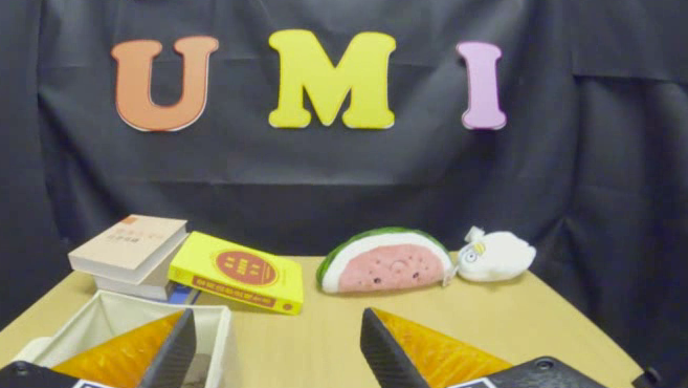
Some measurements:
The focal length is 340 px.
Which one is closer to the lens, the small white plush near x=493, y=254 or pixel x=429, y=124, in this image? the small white plush near x=493, y=254
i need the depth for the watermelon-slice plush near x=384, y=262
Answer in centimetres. 69.3 centimetres
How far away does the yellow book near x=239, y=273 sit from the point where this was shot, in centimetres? 62.8 centimetres
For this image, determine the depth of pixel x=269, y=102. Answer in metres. 0.901 metres
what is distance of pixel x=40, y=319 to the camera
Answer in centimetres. 39.6 centimetres
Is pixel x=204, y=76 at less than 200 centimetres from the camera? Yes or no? yes
